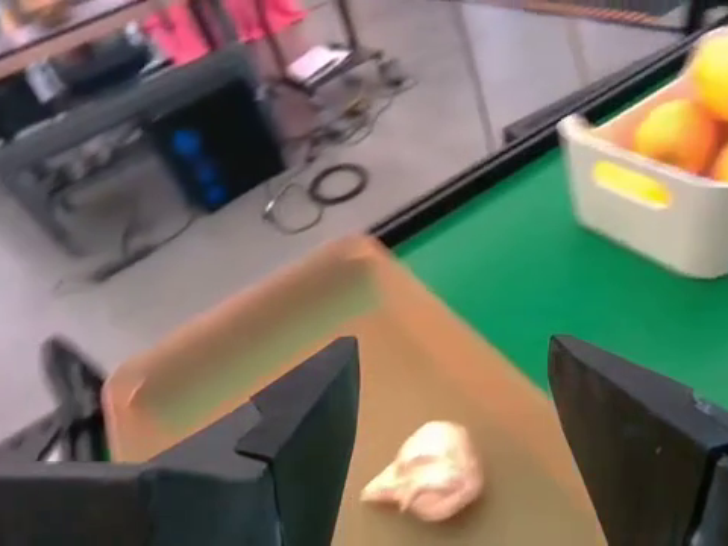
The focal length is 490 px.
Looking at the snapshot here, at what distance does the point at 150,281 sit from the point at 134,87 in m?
0.926

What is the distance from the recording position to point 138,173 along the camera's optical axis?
2.980 meters

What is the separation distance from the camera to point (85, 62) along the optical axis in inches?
112.35

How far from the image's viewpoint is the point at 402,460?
0.258 meters

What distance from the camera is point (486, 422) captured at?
0.280 m

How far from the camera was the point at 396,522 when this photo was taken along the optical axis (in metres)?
0.257

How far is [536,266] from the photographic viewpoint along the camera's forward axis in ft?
1.186

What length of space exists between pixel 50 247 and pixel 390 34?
100.90 inches

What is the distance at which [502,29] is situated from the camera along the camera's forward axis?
2.967m

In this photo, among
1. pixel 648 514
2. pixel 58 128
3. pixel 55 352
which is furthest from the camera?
pixel 58 128

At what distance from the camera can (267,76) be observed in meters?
3.168

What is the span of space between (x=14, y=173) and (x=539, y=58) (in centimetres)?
257.4

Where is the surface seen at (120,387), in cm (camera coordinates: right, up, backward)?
(-14.9, -7.1, -31.5)

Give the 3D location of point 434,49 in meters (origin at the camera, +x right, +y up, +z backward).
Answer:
(0.454, 1.424, -3.107)

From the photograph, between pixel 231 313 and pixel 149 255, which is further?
pixel 149 255

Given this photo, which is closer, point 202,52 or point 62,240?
point 62,240

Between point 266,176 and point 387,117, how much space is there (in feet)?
2.325
